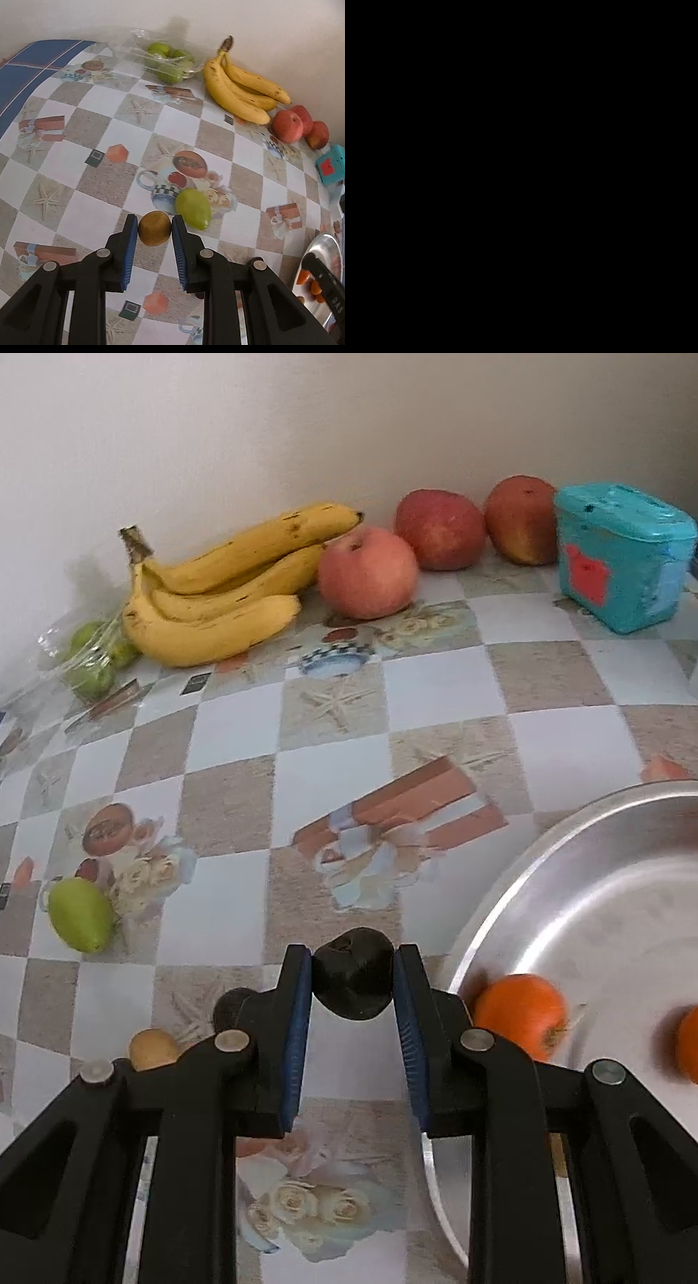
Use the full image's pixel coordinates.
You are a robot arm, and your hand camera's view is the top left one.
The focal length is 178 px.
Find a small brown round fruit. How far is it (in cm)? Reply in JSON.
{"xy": [154, 228], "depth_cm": 12.1}
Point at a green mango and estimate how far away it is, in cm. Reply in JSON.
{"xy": [193, 209], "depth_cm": 19.1}
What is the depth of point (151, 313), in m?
0.161
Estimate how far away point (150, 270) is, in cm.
18.6
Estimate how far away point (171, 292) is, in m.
0.177
